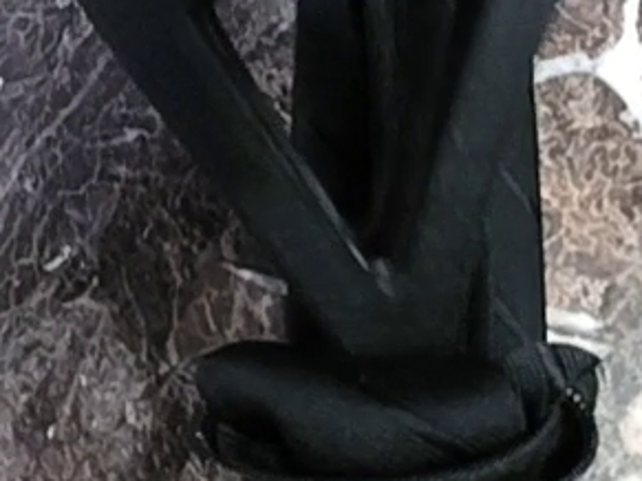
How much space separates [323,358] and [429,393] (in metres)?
0.02

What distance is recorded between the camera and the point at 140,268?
0.15 metres

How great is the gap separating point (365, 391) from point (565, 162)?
0.08 metres

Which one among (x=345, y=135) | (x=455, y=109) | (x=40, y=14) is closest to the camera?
(x=455, y=109)

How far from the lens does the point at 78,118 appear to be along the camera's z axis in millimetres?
164

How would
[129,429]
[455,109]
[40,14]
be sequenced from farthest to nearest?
[40,14] > [129,429] > [455,109]

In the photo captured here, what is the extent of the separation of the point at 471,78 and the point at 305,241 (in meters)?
0.03

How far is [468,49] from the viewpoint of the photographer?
0.09 m

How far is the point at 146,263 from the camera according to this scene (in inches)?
5.80

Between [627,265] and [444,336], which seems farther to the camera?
[627,265]

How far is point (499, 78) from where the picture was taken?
9.3 centimetres

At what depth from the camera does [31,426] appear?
0.13m

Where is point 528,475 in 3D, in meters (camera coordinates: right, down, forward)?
(0.028, 0.033, 0.099)

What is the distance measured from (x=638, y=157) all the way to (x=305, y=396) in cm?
9.4

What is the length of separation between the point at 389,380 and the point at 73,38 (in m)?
0.12

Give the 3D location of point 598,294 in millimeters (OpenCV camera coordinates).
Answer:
(53, 11, 139)

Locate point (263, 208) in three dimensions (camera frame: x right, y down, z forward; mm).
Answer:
(-7, -4, 98)

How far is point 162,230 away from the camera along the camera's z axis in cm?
15.0

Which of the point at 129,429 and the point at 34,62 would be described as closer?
the point at 129,429

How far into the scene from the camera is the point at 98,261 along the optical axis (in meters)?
0.15

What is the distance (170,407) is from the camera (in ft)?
0.44

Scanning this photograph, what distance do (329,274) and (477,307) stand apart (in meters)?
0.02

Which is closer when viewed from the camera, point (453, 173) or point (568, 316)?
point (453, 173)
